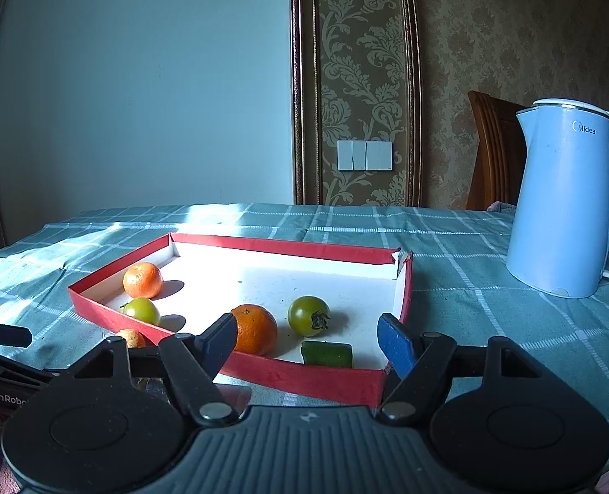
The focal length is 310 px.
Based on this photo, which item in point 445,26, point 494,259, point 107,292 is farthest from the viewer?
point 445,26

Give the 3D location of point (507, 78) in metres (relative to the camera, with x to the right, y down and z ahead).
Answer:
(0.819, -0.680, 0.928)

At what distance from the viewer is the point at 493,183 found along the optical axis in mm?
892

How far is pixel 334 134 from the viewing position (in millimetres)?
868

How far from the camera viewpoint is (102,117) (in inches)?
32.18

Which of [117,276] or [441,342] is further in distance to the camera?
[117,276]

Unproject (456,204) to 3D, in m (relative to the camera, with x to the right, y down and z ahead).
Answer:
(0.563, -0.155, 1.054)

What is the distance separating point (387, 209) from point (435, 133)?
52.0 cm

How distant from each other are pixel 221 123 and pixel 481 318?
85.5 cm

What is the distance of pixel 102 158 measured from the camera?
2.837ft

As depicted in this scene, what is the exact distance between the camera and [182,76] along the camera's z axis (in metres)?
0.804

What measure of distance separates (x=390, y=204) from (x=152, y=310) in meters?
0.850

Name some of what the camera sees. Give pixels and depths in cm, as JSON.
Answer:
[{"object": "light blue kettle", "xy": [570, 200], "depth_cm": 25.6}]

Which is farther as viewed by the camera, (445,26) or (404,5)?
(445,26)

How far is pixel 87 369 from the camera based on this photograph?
6.8 cm

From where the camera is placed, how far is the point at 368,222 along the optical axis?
0.569 meters

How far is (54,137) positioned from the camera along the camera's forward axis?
79.8 centimetres

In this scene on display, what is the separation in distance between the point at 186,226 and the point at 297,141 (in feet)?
1.426
